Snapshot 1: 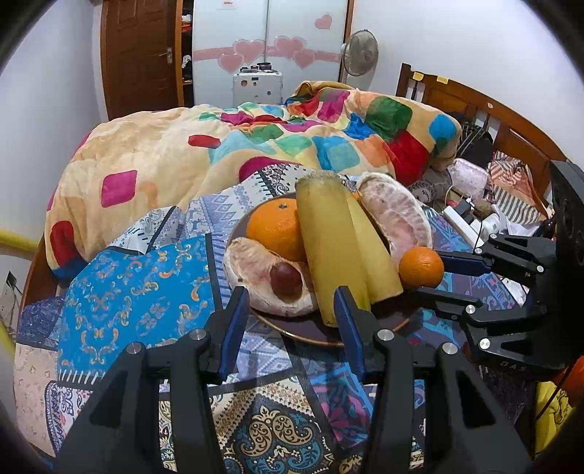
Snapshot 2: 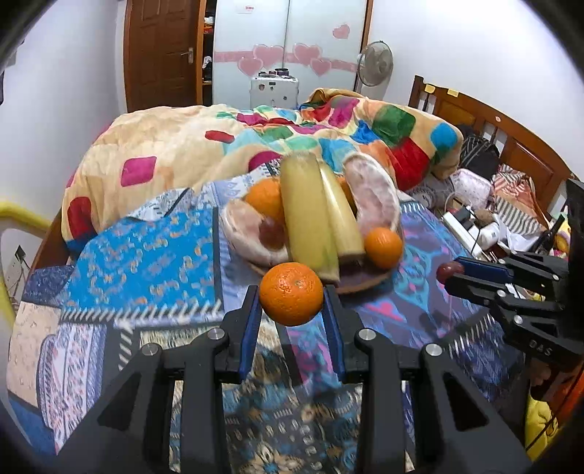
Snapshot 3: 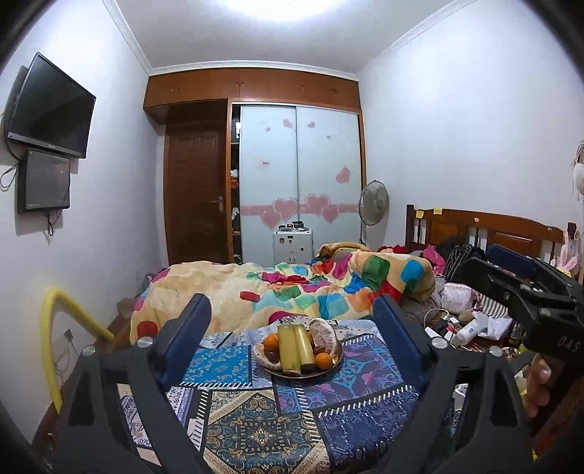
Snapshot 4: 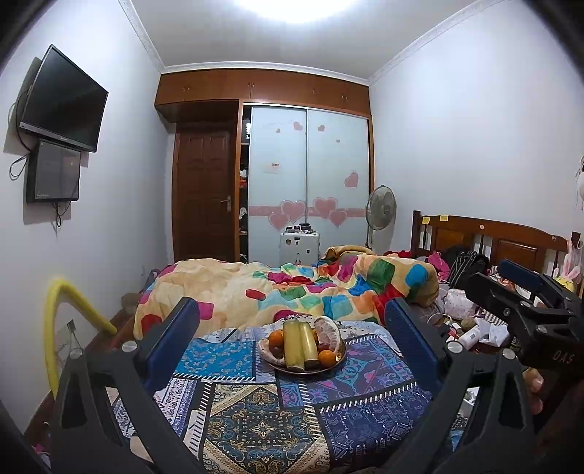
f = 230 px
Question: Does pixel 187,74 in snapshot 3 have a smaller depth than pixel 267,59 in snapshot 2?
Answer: No

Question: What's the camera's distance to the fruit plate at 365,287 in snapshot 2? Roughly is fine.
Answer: About 17 cm

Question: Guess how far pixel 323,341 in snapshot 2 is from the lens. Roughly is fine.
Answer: About 16 cm

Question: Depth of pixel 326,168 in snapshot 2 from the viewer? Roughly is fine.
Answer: About 23 cm

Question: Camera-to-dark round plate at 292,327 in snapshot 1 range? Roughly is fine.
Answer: About 15 cm

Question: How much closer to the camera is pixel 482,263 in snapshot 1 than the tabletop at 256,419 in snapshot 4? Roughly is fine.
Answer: 14 cm

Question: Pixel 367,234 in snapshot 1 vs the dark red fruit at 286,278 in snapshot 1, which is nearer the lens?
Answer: The dark red fruit at 286,278 in snapshot 1

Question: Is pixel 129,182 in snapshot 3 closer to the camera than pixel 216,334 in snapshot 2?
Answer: No

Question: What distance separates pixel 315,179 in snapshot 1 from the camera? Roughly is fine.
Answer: About 15 cm

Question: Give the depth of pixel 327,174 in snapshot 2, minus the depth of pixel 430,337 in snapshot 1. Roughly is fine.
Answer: 7 cm

